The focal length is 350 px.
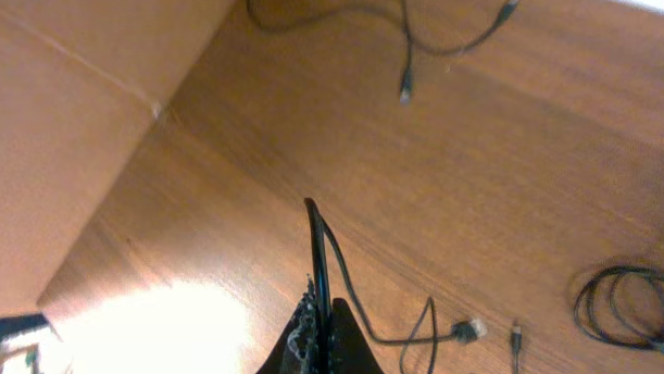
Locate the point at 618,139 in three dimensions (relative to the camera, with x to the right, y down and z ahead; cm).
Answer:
(31.7, -5.2, 38.7)

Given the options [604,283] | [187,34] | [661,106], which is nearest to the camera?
[604,283]

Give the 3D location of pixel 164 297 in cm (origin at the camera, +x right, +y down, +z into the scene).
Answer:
(-24.3, 16.0, 50.7)

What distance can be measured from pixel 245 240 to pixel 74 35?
0.34 meters

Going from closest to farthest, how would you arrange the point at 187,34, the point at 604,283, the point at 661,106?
the point at 604,283, the point at 661,106, the point at 187,34

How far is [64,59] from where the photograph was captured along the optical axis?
17.66 inches

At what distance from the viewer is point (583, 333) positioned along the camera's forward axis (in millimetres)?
353

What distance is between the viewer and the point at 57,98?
0.46 m

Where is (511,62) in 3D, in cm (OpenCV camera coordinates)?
(22.5, -15.6, 44.1)

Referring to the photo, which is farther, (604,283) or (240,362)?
(240,362)

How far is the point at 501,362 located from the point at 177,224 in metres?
0.46

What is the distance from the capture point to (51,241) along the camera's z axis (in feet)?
1.82

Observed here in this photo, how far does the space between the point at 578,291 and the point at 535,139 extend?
0.17 meters

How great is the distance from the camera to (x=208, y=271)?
1.628 ft

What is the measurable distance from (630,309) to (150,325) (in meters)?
0.59

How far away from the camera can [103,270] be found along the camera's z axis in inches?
21.73

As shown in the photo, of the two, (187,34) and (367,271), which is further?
(187,34)

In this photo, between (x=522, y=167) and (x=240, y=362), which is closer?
(x=522, y=167)

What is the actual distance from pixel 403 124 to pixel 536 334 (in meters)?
0.28

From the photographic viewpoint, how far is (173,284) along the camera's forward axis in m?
0.51

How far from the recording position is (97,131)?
52.7 cm

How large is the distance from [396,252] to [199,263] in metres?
0.28

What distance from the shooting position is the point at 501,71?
442mm
